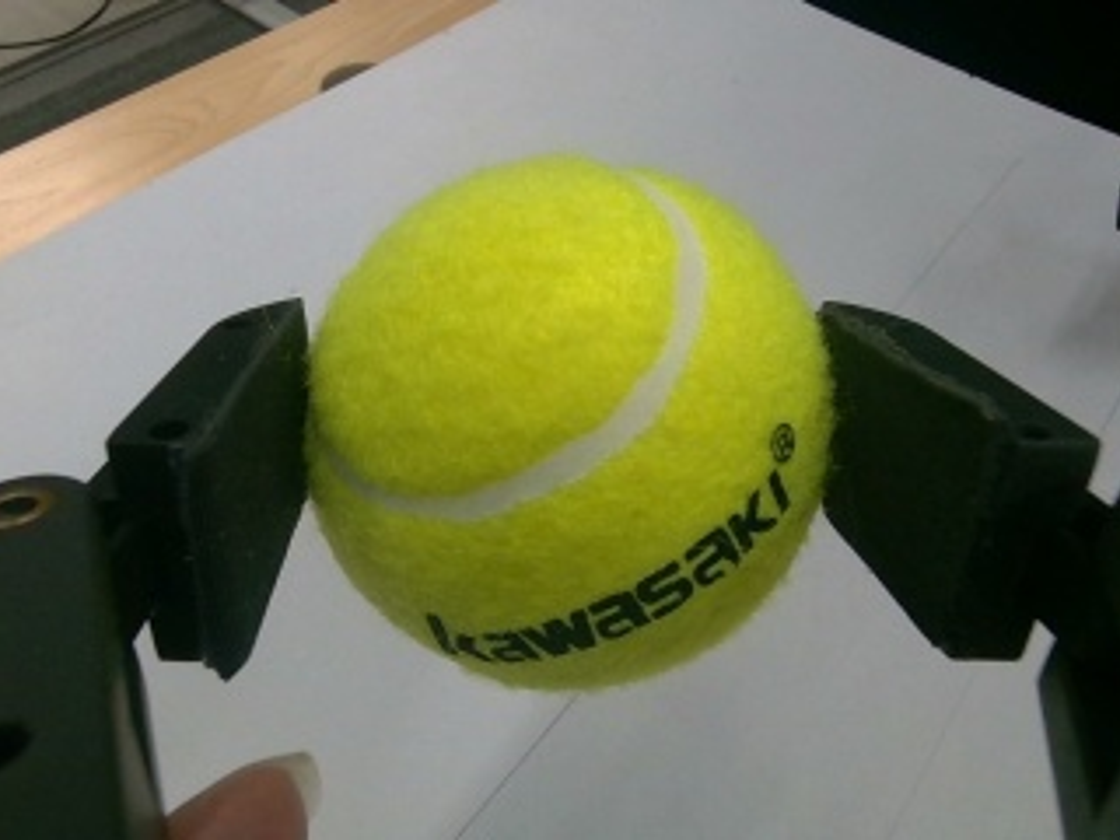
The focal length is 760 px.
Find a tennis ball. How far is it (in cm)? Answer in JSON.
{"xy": [568, 428], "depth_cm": 6.3}
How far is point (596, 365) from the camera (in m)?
0.064
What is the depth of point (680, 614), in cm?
7.1
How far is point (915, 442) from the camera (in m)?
0.079
